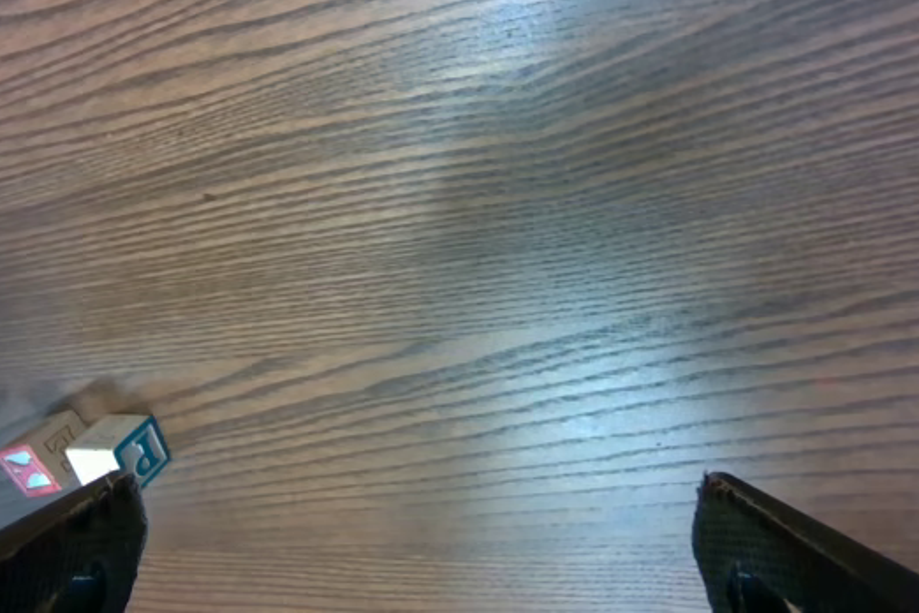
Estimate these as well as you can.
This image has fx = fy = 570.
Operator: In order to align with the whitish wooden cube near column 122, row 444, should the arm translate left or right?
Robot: Left.
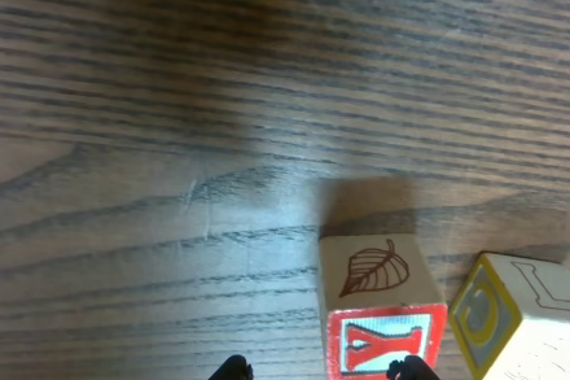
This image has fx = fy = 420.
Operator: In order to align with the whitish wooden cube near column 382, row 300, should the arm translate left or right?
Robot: Right.
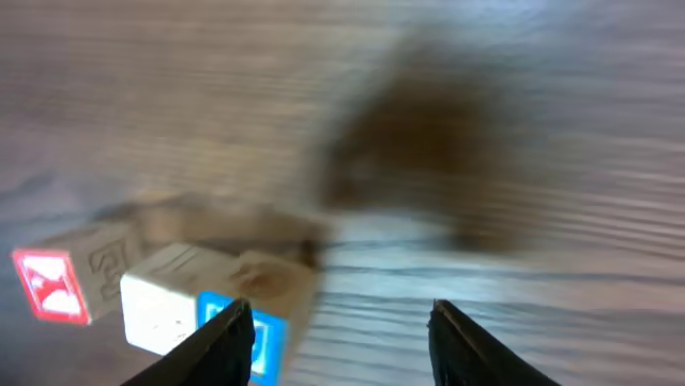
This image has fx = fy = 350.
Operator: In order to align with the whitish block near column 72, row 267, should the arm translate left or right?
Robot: Left.
